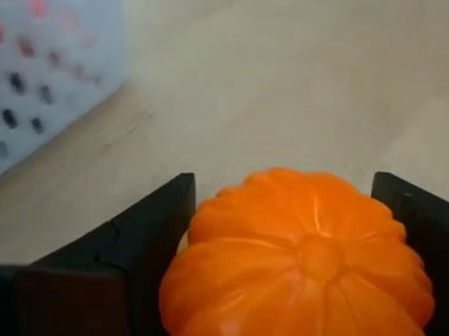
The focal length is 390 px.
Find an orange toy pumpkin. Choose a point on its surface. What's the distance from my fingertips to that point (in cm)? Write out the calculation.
Where the fingertips would meet: at (276, 193), depth ≈ 11.0 cm
Orange toy pumpkin: at (297, 266), depth ≈ 6.3 cm
Forward = object depth - fingertip depth = 6.3 - 11.0 = -4.7 cm
Right of the fingertips ≈ -0.1 cm
Down from the fingertips ≈ 0.4 cm
Total distance = √(forward² + right² + down²) = √((-4.7)² + (-0.1)² + 0.4²) = 4.7 cm
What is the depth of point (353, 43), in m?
0.16
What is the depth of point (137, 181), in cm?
11.1
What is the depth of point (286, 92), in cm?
13.9
